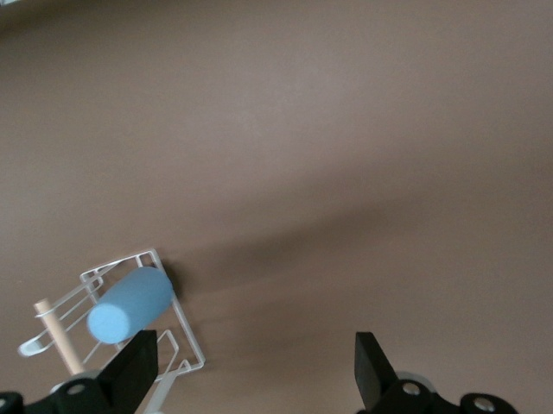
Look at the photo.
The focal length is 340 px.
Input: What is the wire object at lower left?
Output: It is a white wire rack.
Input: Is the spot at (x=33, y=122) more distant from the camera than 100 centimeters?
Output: no
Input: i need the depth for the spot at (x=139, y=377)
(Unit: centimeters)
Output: roughly 13 centimeters
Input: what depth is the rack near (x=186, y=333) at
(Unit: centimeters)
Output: roughly 58 centimeters
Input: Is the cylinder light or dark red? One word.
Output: Blue
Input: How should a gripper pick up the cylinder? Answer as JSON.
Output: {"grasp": "close gently around its sides", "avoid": "catching the wires around it"}
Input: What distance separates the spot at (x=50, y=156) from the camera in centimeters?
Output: roughly 52 centimeters
